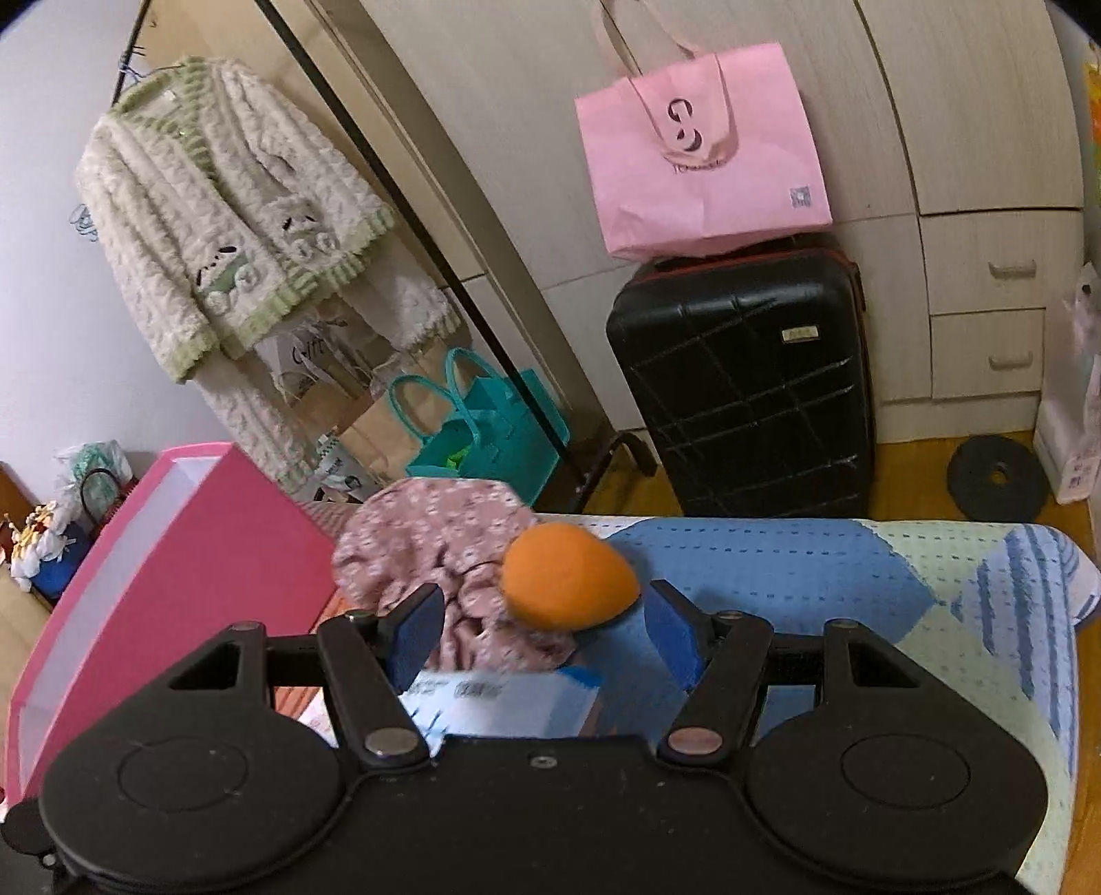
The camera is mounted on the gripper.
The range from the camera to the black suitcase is 62.6 centimetres.
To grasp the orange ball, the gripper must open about 4.4 centimetres.
